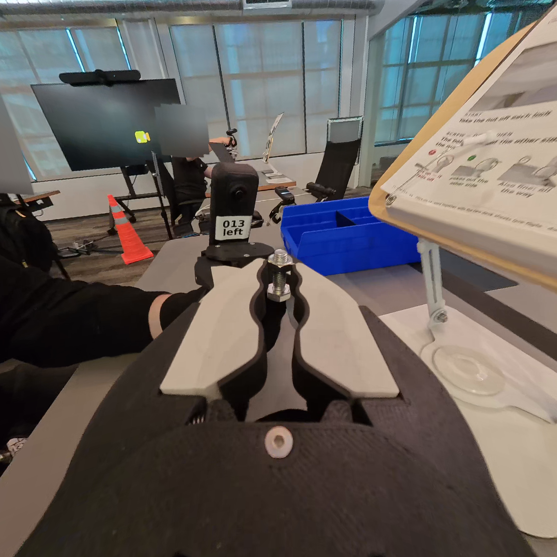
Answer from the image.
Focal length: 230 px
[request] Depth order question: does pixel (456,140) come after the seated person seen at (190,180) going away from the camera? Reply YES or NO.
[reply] NO
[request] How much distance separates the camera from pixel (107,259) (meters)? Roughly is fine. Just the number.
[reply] 2.8
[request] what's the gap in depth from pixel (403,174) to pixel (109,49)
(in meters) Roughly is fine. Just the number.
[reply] 3.3
